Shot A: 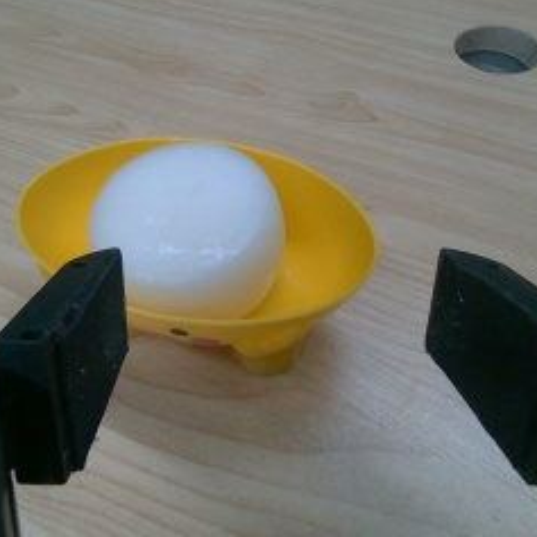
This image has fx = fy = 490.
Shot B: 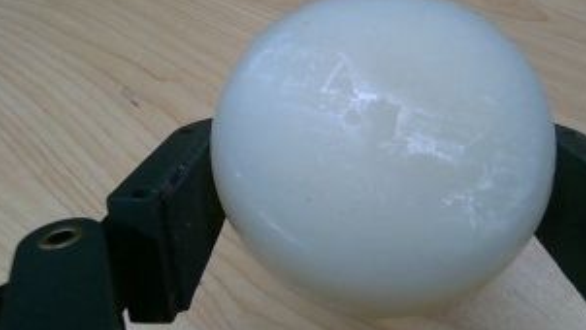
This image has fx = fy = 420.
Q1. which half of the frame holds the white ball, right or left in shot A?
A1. Left

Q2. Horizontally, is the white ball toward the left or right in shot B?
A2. Right

